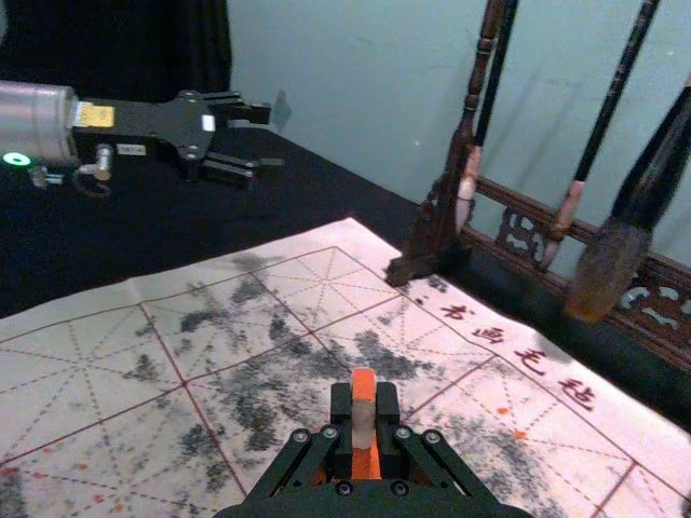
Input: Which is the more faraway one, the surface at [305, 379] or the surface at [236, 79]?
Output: the surface at [236, 79]
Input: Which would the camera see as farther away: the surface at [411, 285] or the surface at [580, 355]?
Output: the surface at [411, 285]
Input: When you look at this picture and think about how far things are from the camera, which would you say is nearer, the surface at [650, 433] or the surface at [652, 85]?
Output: the surface at [650, 433]
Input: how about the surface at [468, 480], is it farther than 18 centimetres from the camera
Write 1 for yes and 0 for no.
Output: 0
